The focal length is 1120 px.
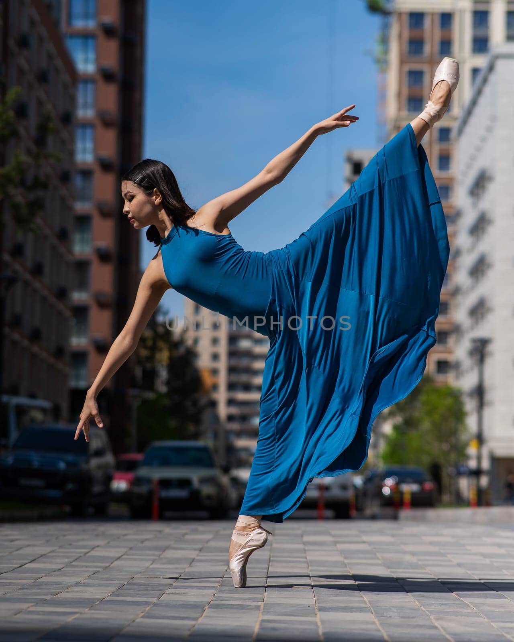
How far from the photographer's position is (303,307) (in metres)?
5.95

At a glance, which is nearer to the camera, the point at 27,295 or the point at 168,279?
the point at 168,279

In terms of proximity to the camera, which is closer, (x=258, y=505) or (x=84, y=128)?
(x=258, y=505)

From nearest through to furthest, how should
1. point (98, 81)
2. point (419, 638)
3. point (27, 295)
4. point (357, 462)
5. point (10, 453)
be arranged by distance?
point (419, 638)
point (357, 462)
point (10, 453)
point (27, 295)
point (98, 81)

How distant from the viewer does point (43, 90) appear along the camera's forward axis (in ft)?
182

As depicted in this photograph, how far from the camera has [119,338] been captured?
613 cm

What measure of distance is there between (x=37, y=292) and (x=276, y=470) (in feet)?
165

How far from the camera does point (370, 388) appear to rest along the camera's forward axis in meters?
5.97

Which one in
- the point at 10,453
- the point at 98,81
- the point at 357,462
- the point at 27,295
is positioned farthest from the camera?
the point at 98,81

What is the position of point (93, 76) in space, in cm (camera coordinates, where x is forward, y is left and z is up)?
(7794, 1140, 1707)

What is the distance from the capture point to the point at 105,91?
78.2 m

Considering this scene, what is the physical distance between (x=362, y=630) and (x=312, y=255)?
2.24 metres

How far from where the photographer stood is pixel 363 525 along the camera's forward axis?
13.8 m

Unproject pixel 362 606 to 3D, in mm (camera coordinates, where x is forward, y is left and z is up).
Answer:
(5211, -490, -1334)

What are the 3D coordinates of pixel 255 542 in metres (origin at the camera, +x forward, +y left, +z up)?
(5.73, 0.01, -1.14)

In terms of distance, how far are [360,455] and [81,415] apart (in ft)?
5.24

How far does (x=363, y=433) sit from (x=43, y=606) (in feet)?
6.07

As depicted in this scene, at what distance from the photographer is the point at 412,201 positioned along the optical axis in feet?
20.4

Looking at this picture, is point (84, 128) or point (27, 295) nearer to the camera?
point (27, 295)

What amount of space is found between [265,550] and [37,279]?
46.8 m

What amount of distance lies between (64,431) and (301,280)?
641 inches

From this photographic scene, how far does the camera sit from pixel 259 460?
19.0 ft

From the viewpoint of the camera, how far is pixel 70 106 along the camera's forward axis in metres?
64.4
